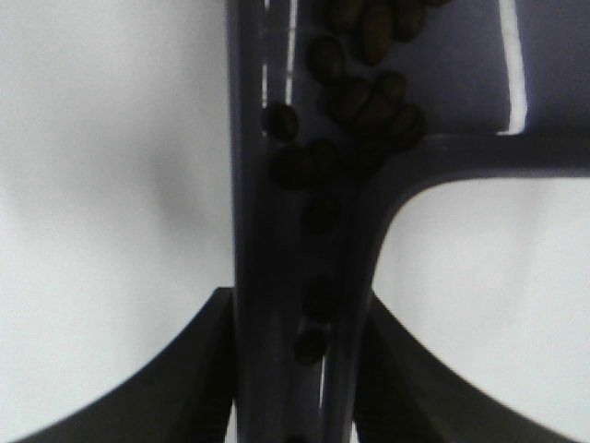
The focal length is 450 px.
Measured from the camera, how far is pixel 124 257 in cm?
15.2

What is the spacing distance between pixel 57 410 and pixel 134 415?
0.146m

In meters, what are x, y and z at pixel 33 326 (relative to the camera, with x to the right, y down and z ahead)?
(-0.091, 0.044, 0.161)

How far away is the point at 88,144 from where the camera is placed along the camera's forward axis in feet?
0.435

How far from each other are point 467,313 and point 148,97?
142mm

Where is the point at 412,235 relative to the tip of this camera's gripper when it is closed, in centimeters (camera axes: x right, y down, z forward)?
(4.2, -2.0, 4.0)

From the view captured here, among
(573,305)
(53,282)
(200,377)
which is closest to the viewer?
(200,377)

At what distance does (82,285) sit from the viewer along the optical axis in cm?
15.5

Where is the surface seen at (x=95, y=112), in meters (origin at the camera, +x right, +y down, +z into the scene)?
(-0.055, -0.025, 0.128)

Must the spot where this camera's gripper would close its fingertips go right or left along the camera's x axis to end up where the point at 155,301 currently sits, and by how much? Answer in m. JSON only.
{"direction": "left", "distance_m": 0.049}

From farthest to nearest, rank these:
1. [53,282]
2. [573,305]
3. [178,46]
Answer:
[573,305] → [53,282] → [178,46]

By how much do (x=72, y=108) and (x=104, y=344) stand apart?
0.089 m

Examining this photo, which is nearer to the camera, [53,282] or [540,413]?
[53,282]

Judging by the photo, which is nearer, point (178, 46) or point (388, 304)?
point (178, 46)

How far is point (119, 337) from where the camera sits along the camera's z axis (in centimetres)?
16.7

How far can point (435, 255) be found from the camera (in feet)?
0.543

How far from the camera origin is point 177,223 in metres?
0.148

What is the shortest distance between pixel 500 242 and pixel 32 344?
0.172 m

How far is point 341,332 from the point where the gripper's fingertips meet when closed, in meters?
0.013

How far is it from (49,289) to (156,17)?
0.318ft

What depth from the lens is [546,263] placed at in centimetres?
17.4

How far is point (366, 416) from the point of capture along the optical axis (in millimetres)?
97

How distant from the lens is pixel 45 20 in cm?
11.6

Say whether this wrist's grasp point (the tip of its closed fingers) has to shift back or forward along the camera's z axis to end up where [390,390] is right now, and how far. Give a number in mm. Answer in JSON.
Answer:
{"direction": "back", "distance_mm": 43}

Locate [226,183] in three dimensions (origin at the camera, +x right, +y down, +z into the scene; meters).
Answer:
(-0.021, -0.006, 0.143)

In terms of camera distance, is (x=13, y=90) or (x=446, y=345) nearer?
(x=13, y=90)

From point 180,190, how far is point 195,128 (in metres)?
0.021
